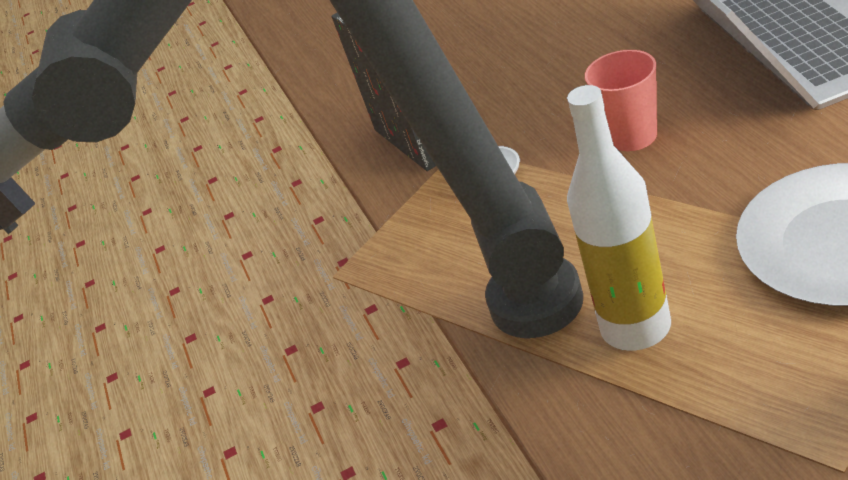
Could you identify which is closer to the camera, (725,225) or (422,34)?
(422,34)

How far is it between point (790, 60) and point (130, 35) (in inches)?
35.25

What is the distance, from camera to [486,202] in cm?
105.8

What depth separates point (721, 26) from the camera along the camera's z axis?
1.507 meters

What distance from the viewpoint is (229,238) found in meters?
2.901

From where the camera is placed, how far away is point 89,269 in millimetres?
2980

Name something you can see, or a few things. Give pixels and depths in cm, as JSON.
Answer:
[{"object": "bottle", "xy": [615, 233], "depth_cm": 100.4}]

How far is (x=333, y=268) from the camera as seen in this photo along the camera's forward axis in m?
2.676

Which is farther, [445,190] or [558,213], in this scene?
[445,190]

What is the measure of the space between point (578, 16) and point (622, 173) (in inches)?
28.58

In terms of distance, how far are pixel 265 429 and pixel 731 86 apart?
4.408ft

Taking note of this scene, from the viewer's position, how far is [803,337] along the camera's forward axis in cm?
105.9

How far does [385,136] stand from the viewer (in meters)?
1.538

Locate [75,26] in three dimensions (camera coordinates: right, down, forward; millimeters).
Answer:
(-292, -179, 885)

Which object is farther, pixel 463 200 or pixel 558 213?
pixel 558 213

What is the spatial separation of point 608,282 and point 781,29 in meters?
0.601

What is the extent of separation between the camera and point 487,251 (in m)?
1.093

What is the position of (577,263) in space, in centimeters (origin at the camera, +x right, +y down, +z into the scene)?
(17.9, 2.7, 123.1)
